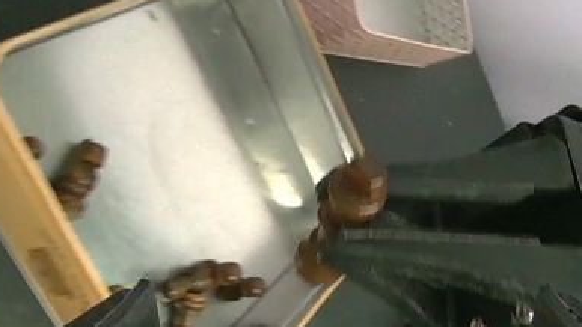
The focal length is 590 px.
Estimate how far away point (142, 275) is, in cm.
29.8
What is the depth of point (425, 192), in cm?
17.8
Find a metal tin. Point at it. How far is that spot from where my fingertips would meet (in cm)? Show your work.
Where the fingertips would meet: at (345, 323), depth ≈ 9.6 cm
Metal tin: at (198, 76), depth ≈ 34.7 cm
Forward = object depth − fingertip depth = 34.7 − 9.6 = 25.1 cm
Right of the fingertips ≈ -8.5 cm
Down from the fingertips ≈ -5.8 cm
Total distance = √(forward² + right² + down²) = √(25.1² + (-8.5)² + (-5.8)²) = 27.1 cm
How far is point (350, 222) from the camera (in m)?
0.16
